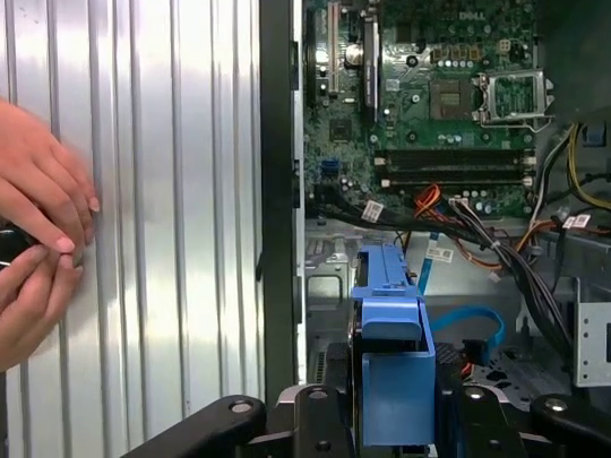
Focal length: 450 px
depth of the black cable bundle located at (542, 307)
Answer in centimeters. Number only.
36.0
